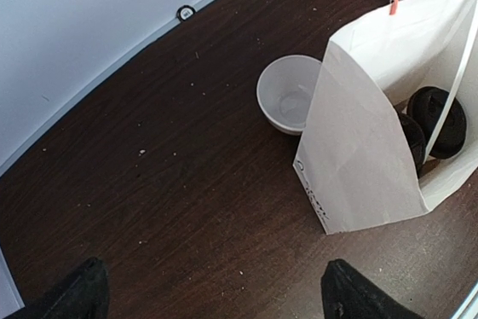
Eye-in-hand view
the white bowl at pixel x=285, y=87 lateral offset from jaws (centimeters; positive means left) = -10
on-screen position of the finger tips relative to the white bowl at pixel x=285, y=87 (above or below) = below
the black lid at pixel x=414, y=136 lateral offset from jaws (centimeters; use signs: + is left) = -20
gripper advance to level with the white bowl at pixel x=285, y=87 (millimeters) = 343
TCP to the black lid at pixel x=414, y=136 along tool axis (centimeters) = 16
